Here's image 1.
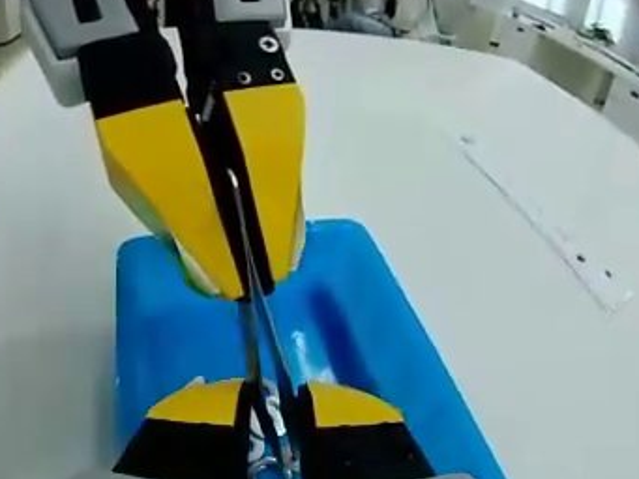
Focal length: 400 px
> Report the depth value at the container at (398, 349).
The container at (398, 349) sits 6.7 in from the camera.
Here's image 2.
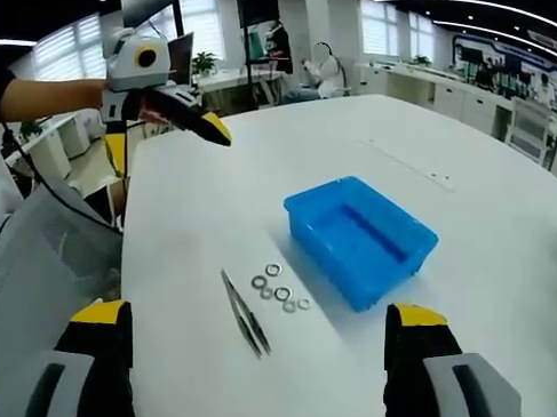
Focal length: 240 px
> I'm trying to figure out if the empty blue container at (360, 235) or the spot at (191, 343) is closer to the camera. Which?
Between the empty blue container at (360, 235) and the spot at (191, 343), the lens is nearest to the spot at (191, 343).
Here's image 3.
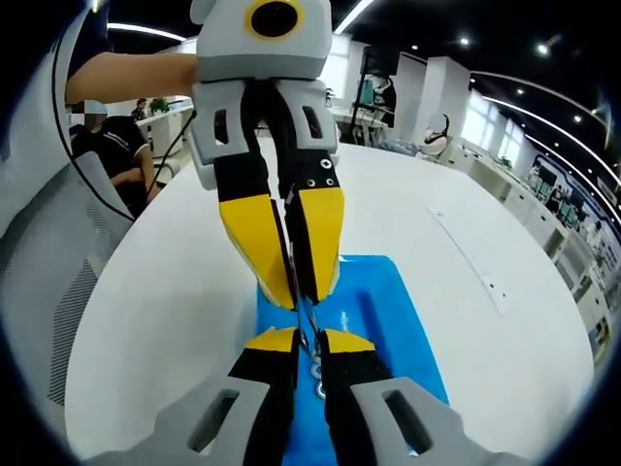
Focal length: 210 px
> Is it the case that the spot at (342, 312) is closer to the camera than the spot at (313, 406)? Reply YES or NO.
NO
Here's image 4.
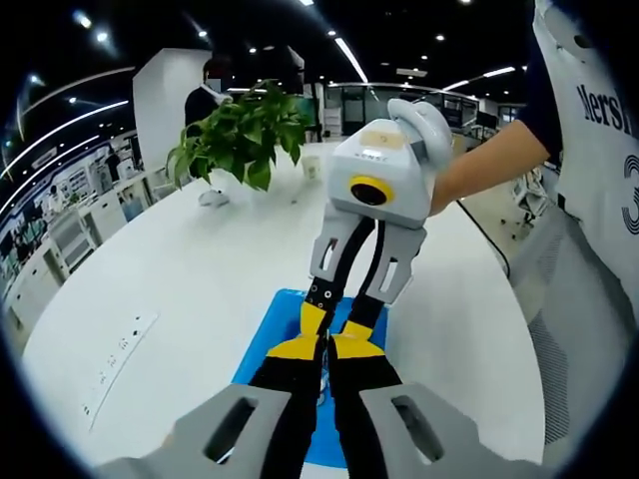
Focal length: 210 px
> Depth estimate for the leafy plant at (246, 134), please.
The z-distance from the camera to the leafy plant at (246, 134) is 14.8 in.
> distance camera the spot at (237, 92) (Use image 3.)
The depth of the spot at (237, 92) is 3.5 in.
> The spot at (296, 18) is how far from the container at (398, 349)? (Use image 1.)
As the crow flies, the container at (398, 349) to the spot at (296, 18) is 86.2 in.
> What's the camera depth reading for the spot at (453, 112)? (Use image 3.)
The spot at (453, 112) lies at roughly 108.2 in from the camera.
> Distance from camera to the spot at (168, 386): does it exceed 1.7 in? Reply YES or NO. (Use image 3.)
YES
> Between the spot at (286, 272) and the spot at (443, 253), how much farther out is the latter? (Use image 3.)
Subtracting the depth of the spot at (286, 272) from that of the spot at (443, 253) gives 8.2 in.
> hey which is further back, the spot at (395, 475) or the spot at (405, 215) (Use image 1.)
Measured from the camera, the farther of the spot at (395, 475) and the spot at (405, 215) is the spot at (405, 215).
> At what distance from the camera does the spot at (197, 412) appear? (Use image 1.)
The estimated depth of the spot at (197, 412) from the camera is 3.3 in.
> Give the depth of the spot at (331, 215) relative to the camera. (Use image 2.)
From where the picture was taken, the spot at (331, 215) is about 14.0 in away.
